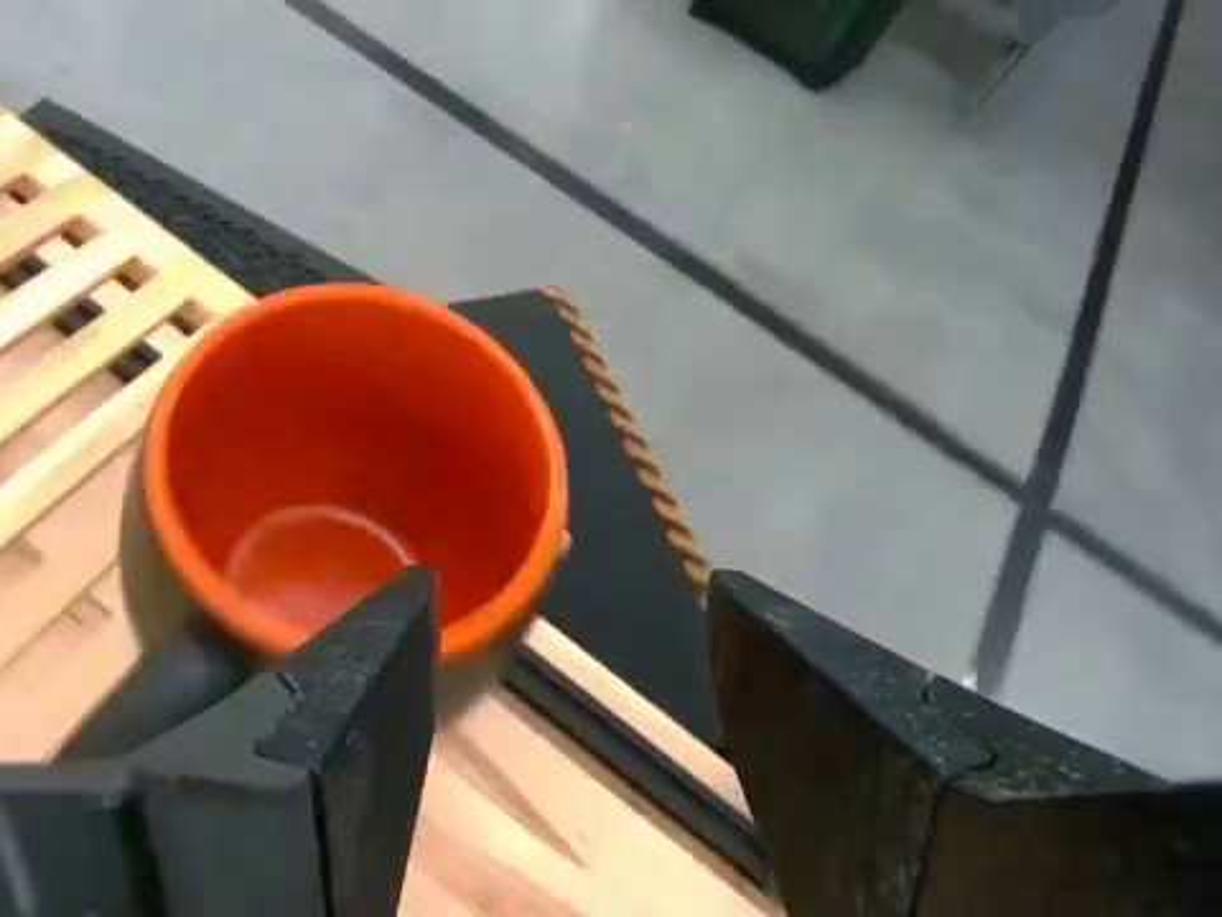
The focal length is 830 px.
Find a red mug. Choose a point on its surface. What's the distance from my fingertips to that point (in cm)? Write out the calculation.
Where the fingertips would meet: pixel (583, 602), depth ≈ 10.9 cm
Red mug: pixel (355, 497), depth ≈ 21.0 cm
Ahead = object depth - fingertip depth = 21.0 - 10.9 = 10.1 cm
Right of the fingertips ≈ -4.8 cm
Down from the fingertips ≈ -0.9 cm
Straight-line distance = √(ahead² + right² + down²) = √(10.1² + (-4.8)² + (-0.9)²) = 11.2 cm
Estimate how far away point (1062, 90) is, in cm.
226.4
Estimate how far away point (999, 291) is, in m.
1.80
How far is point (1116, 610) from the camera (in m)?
1.47
